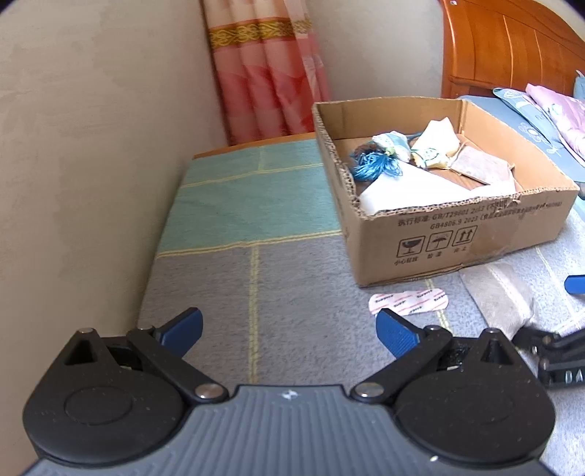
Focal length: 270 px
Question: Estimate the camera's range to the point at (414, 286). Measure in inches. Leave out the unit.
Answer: 8.2

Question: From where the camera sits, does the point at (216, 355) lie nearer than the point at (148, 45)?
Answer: Yep.

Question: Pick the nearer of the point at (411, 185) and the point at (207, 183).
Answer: point at (411, 185)

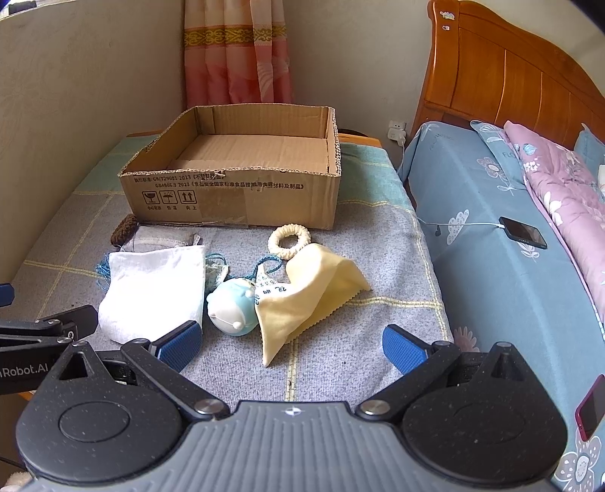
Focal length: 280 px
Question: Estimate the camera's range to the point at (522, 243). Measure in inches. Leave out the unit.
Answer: 20.4

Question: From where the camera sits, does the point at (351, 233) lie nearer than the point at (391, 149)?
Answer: Yep.

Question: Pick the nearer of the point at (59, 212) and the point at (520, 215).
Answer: point at (59, 212)

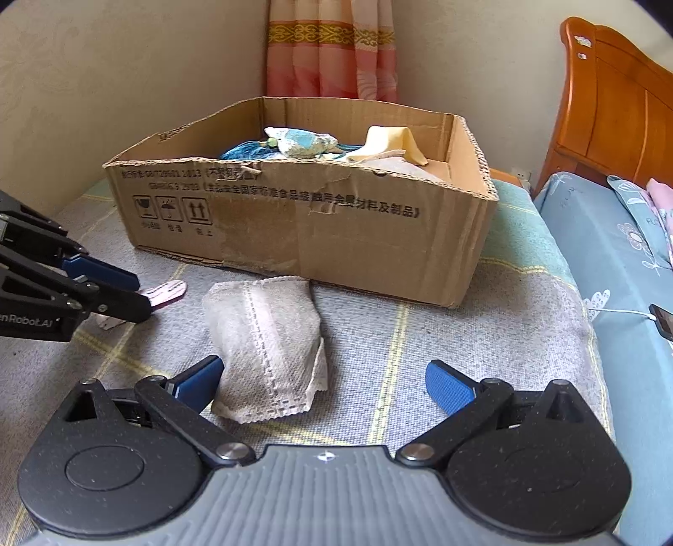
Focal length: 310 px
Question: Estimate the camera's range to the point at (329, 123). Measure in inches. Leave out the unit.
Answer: 13.7

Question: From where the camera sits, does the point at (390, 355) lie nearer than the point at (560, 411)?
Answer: Nope.

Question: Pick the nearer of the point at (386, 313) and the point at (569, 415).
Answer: point at (569, 415)

